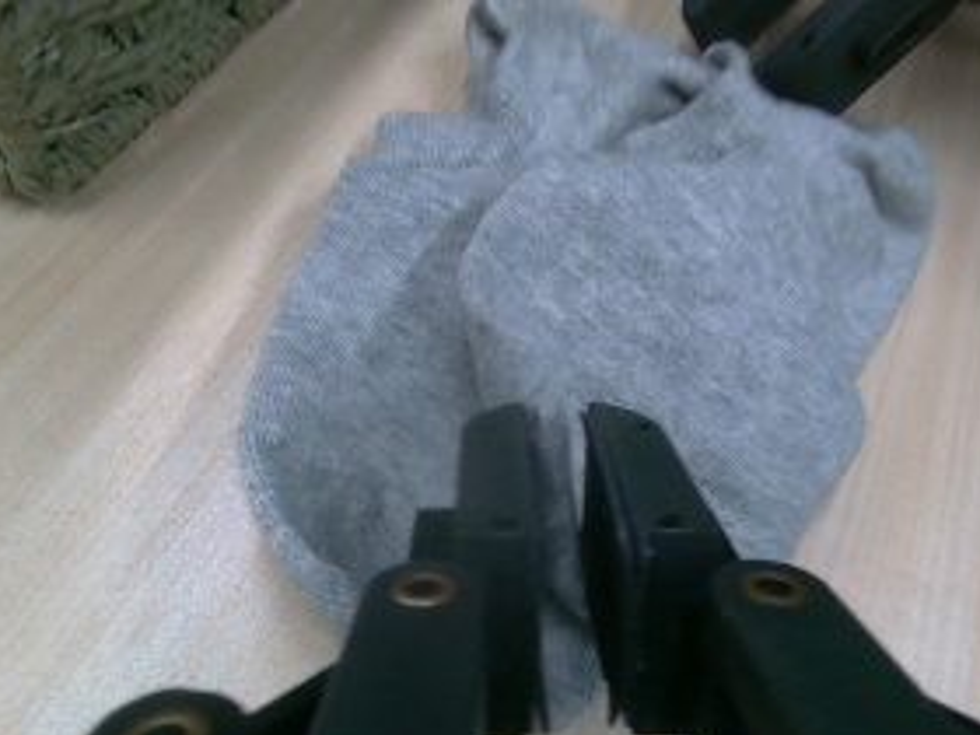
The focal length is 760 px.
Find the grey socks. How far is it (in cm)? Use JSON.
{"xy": [652, 264], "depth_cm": 12.0}
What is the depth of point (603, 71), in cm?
16.6
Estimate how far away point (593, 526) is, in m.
0.086
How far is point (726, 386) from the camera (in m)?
0.115
